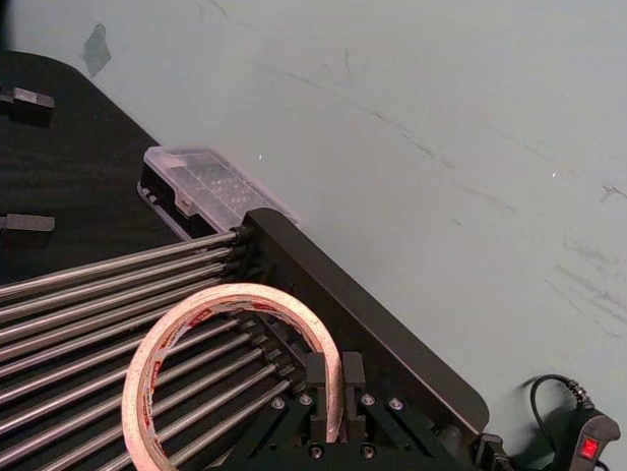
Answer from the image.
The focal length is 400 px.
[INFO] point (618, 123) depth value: 24.7 cm
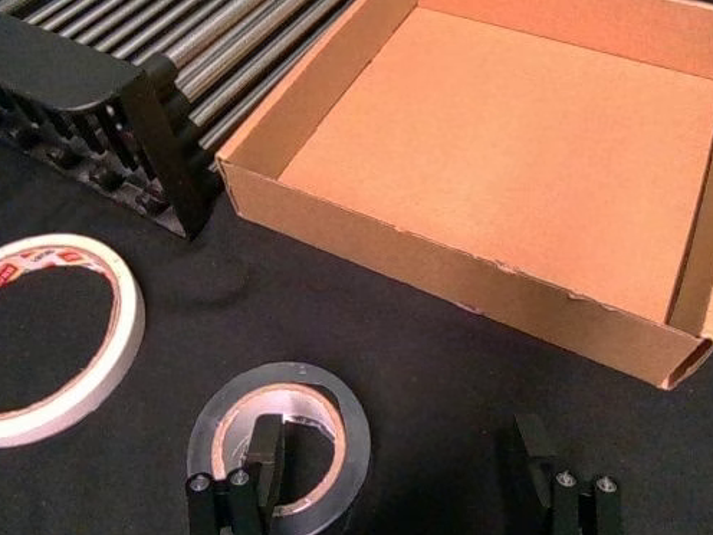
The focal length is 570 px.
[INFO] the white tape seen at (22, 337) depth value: 24.4 cm
